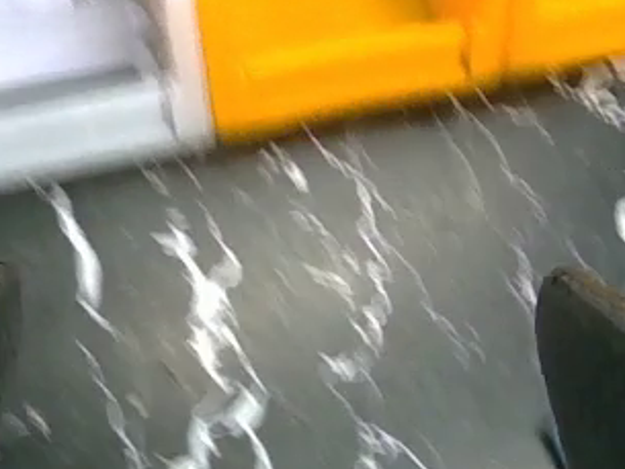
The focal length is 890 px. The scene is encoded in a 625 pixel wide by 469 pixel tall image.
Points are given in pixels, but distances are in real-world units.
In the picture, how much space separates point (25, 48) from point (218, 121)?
99mm

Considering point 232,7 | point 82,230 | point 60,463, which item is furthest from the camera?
point 232,7

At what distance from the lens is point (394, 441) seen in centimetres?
35.9

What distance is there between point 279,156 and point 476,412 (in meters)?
0.134

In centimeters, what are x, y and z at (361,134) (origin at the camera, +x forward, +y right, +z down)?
(39.1, 2.1, -4.5)

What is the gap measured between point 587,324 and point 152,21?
287 millimetres

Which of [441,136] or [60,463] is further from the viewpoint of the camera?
[441,136]

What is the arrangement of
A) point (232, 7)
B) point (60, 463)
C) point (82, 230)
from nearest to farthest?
point (60, 463), point (82, 230), point (232, 7)

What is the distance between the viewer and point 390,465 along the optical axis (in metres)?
0.356

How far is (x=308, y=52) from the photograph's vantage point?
34.7 cm

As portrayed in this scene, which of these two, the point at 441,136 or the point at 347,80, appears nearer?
the point at 347,80

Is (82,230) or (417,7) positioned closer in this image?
(82,230)

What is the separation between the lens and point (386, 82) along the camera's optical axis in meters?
0.366

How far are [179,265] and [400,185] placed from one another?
101 millimetres

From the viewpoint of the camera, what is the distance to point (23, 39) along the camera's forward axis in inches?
14.91

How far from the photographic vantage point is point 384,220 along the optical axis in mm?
382

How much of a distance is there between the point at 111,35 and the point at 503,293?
202 mm

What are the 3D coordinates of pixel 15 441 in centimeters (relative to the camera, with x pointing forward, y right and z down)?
(34.4, -11.5, 8.0)

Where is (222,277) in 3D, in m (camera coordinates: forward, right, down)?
(0.369, -0.038, 0.017)

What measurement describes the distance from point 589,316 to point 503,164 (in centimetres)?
27.3

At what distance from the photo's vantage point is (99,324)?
35.9cm

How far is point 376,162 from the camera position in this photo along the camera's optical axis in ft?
1.273

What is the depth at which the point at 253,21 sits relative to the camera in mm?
393
